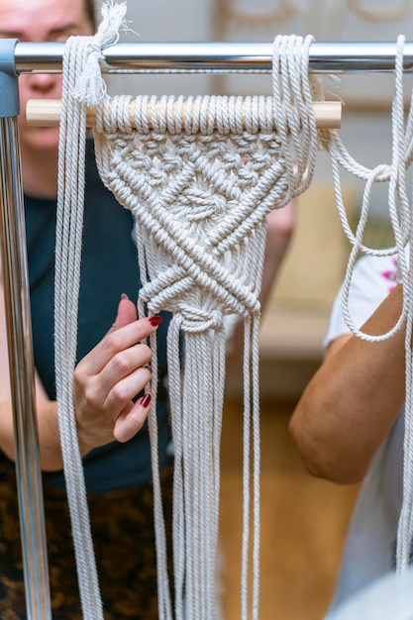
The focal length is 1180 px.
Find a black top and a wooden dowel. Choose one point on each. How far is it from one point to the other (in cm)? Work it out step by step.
Black top: pixel (93, 317), depth ≈ 129.4 cm
Wooden dowel: pixel (52, 114), depth ≈ 115.4 cm
Gap in the image plane ≈ 20.2 cm
Depth gap = 129.4 − 115.4 = 14.0 cm
Distance = √(gap in the image plane² + depth gap²) = √(20.2² + 14.0²) = 24.6 cm
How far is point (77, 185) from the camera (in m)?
1.19
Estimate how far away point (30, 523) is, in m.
1.28
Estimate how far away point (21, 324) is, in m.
1.23
